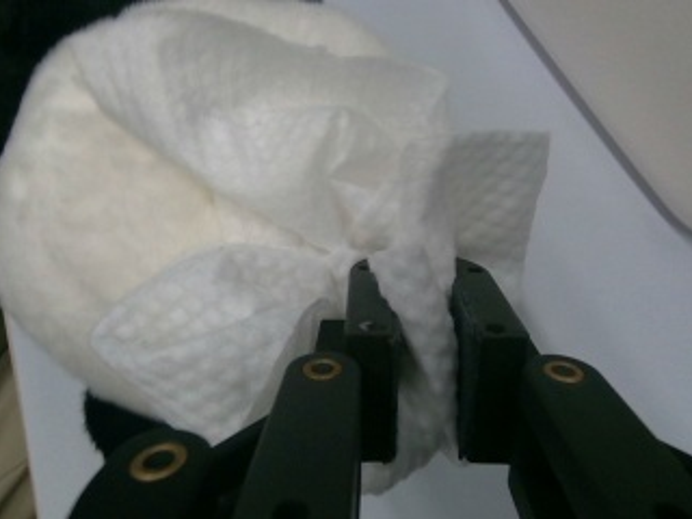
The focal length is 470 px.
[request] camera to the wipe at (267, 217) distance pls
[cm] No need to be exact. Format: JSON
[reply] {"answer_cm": 11}
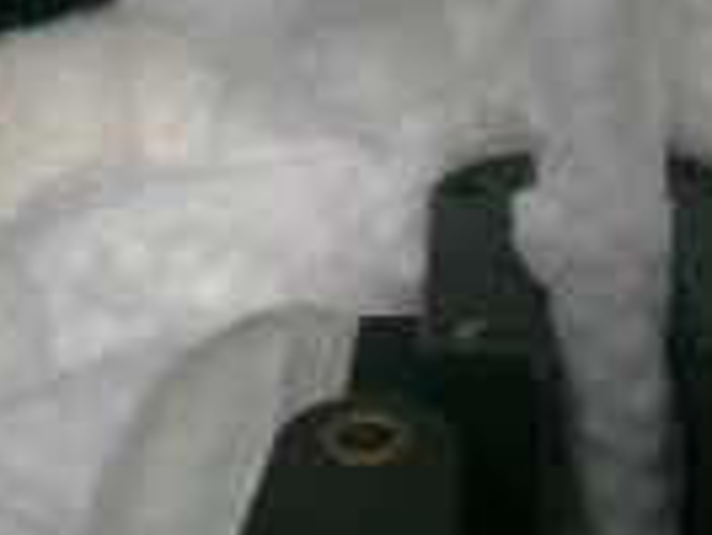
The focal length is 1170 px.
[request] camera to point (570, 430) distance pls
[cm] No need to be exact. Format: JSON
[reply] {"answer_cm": 9}
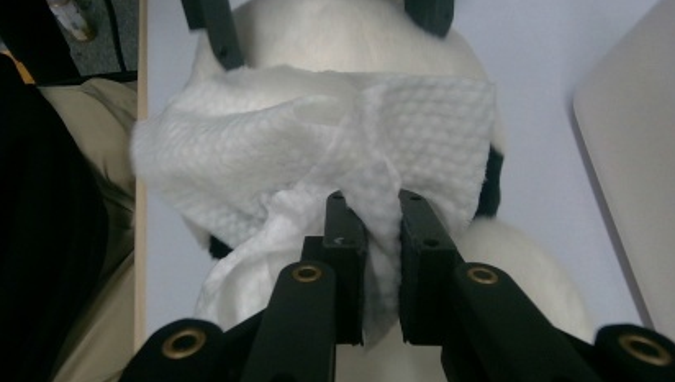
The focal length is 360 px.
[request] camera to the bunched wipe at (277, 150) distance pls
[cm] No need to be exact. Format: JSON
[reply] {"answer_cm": 10}
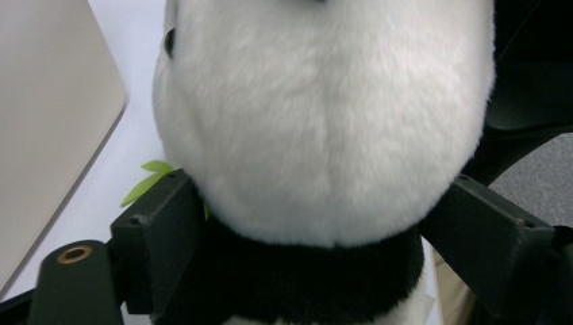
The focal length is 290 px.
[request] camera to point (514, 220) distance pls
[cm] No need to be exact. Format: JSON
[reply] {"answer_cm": 7}
